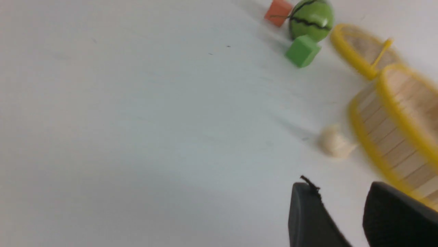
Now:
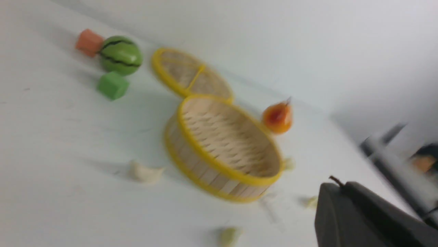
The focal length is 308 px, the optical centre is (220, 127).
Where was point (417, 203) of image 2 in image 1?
out of view
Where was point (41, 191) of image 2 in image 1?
[249, 140]
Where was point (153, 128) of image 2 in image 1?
[339, 102]
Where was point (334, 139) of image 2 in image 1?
out of view
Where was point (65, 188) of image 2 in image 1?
[269, 143]
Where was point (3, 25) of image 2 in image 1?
out of view
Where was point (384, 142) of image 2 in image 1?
out of view
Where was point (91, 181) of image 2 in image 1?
[292, 141]
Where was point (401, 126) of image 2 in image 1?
out of view
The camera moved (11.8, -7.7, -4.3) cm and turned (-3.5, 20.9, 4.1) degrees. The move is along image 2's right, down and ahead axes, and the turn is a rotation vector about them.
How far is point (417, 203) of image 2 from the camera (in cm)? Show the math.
In image 1: out of view, so can't triangulate
Depth by eye: about 127.1 cm
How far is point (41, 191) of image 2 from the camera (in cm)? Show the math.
In image 1: (249, 140)
Lens distortion: small
With the camera's turn undone = (249, 140) rotated by (3.5, -20.9, -4.1) degrees = (135, 123)
Parallax in x = 135 - 41 = 94 px
Pixels from centre = 135 - 220 = -85 px
Depth = (focal length * move right - pixels from centre * move ahead) / parallax = (308 * 11.8 - (-85) * (-4.3)) / 94 = (3634.4 - 365.5) / 94 = 3268.9 / 94 = 34.8 cm
